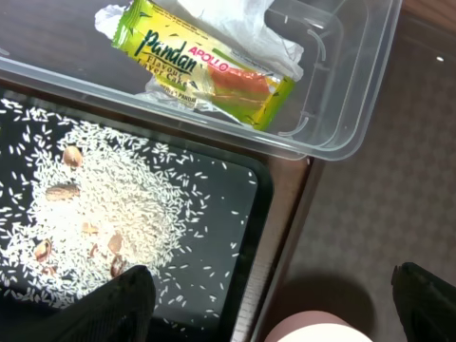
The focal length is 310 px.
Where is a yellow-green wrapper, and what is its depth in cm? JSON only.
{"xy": [202, 71], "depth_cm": 24.7}
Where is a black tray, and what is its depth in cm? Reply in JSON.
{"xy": [242, 196], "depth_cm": 28.9}
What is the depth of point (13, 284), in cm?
26.7
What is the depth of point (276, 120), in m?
0.284
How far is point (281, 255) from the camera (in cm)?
29.5
